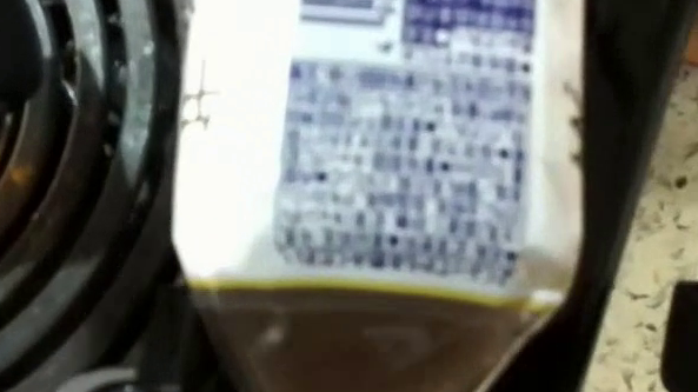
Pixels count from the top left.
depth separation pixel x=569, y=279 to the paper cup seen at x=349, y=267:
Can't see any paper cup
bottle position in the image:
x=379, y=159
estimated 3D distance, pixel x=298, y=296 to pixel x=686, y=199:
0.139m
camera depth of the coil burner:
0.185m
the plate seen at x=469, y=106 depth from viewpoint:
Not in view
